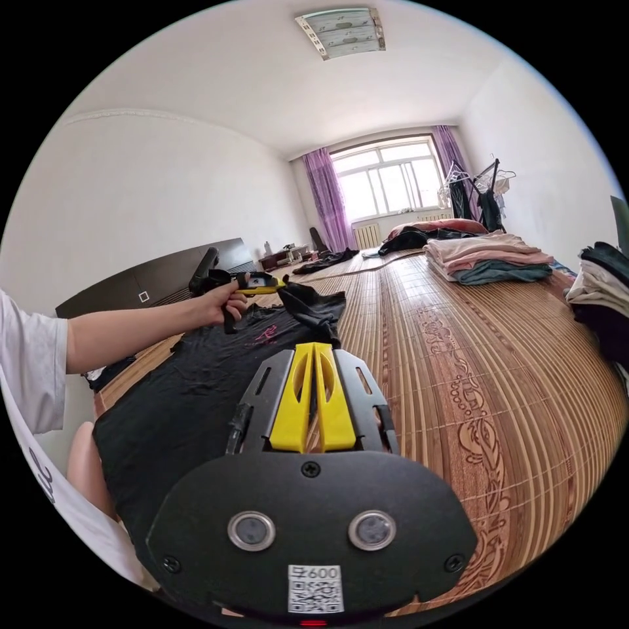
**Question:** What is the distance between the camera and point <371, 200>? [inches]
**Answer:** The depth is 152.6 in.

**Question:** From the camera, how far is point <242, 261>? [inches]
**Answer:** Its depth is about 94.5 in.

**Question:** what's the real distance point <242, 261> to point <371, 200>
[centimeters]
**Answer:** Just about 357.7 cm.

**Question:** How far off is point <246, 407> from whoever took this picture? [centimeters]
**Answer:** Looks like 7.0 cm.

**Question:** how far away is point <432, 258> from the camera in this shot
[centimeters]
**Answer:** Approximately 65.3 cm.

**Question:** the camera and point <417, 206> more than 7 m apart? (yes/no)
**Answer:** No.

